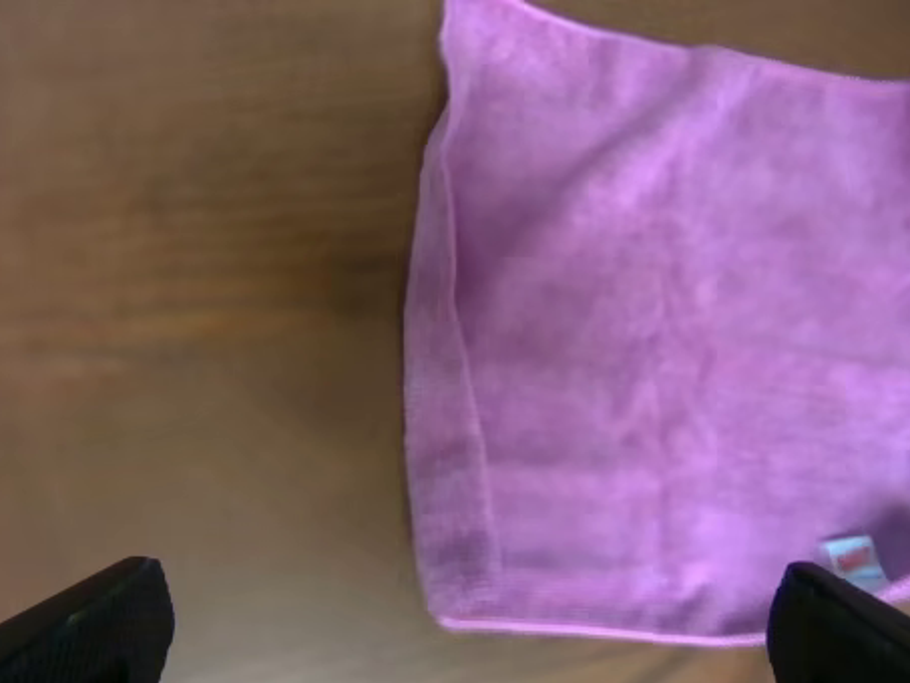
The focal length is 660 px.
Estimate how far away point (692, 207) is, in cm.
33.4
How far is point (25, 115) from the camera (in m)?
0.295
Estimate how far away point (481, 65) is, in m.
0.336
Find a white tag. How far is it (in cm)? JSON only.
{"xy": [854, 563], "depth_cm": 30.0}
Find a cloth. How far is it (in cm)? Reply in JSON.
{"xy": [675, 424], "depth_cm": 30.5}
